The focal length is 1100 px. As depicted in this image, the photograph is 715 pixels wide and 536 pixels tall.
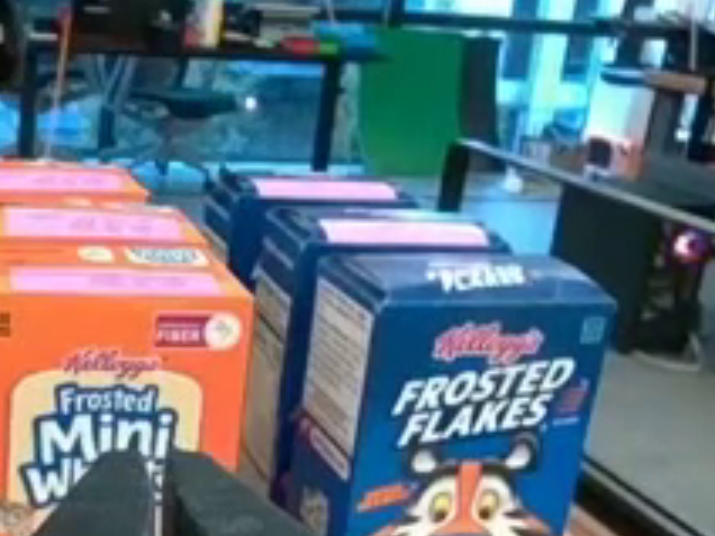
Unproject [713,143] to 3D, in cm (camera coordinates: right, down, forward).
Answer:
(117.0, -42.0, 421.1)

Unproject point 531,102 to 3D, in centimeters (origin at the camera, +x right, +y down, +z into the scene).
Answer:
(67.1, -67.4, 487.7)

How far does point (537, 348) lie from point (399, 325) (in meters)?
0.044

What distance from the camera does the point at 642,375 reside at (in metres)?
3.172

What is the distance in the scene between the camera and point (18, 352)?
26.3 cm

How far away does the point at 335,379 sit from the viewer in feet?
1.049

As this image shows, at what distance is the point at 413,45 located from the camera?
4677 mm

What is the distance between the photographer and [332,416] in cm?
32.1

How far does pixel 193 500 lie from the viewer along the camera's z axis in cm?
9.0

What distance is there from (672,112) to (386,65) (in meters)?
1.110

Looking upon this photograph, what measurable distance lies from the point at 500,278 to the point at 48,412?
133 mm

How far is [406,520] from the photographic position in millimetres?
325

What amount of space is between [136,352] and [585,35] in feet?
15.505

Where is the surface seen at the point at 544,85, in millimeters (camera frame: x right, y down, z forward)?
(723, -741, 4881)

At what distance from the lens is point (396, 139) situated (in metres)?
4.784

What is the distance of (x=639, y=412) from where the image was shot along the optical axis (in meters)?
2.897

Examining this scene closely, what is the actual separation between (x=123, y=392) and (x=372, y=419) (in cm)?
7.2
